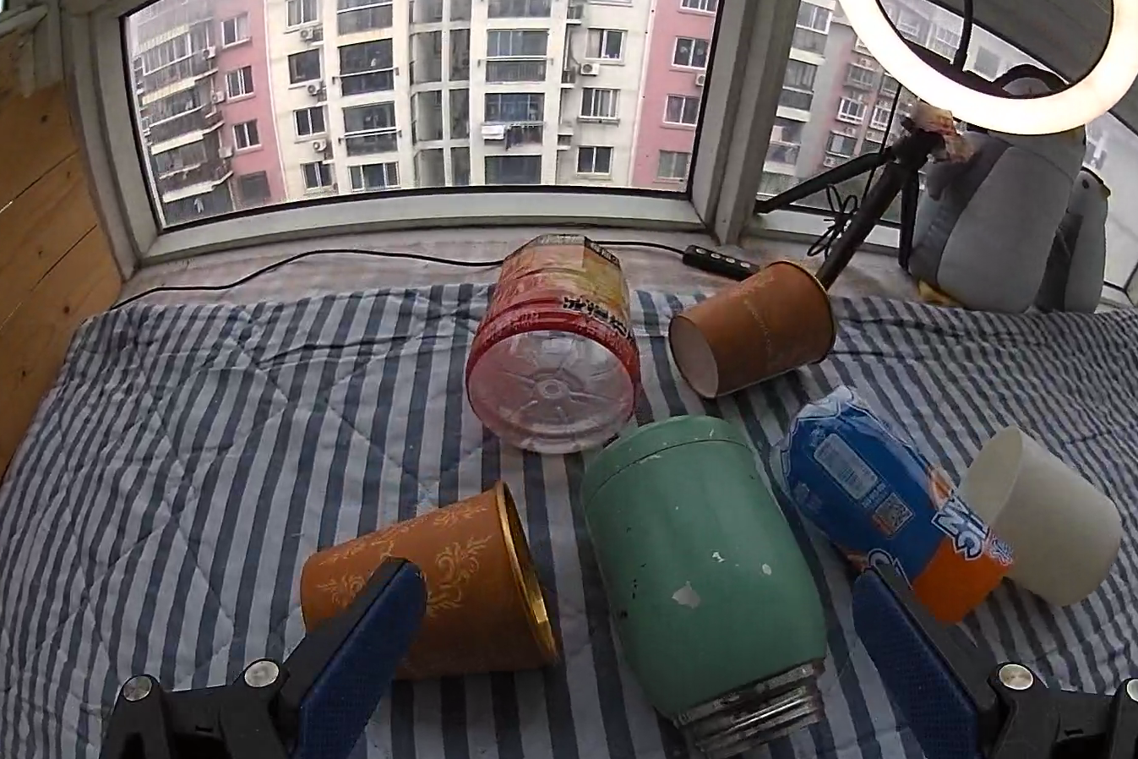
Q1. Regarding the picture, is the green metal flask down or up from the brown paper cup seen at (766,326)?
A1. down

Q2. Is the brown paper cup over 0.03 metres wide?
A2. yes

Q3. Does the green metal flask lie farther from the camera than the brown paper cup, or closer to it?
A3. closer

